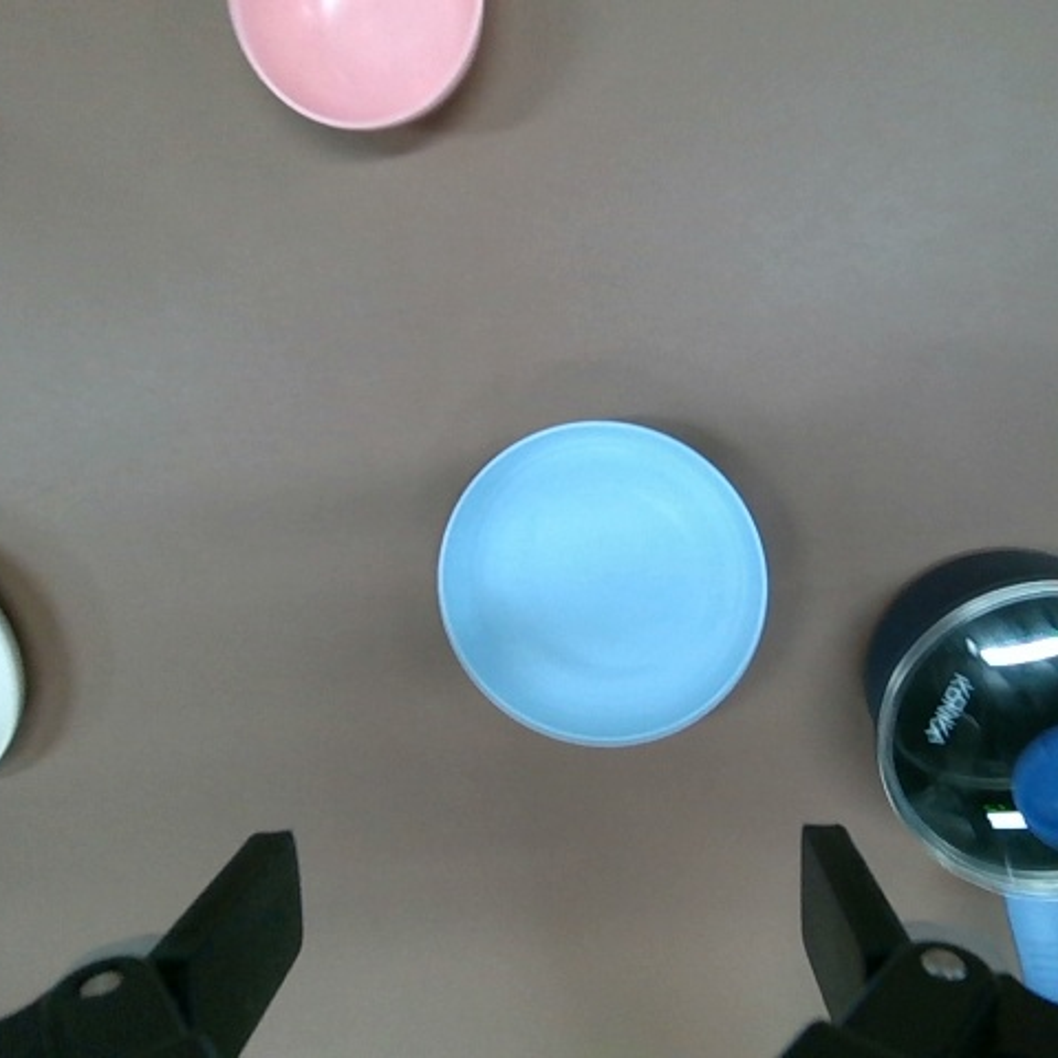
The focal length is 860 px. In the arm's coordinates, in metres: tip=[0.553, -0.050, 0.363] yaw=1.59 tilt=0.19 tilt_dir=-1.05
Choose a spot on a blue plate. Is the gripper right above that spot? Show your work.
Blue plate: pixel (605, 574)
Going straight down, the gripper lands at: (685, 505)
Offset right in the picture: about -0.050 m
Offset up in the picture: about -0.044 m
Picture right, in the arm's axes = (cos(yaw), sin(yaw)) = (cos(1.59), sin(1.59)) = (-0.019, 1.000)
Picture up, in the arm's axes = (-sin(yaw), cos(yaw)) = (-1.000, -0.019)
Move = offset right * picture right + offset up * picture up = -0.050 * (-0.019, 1.000) + (-0.044) * (-1.000, -0.019) = (0.045, -0.049) m
New position = tip + move = (0.553, -0.050) + (0.045, -0.049) = (0.598, -0.099) m
Length of the move = sqrt(0.045^2 + (-0.049)^2) = 0.067 m
Lined up (within 0.02 m)? 0.067 >= 0.02, so no
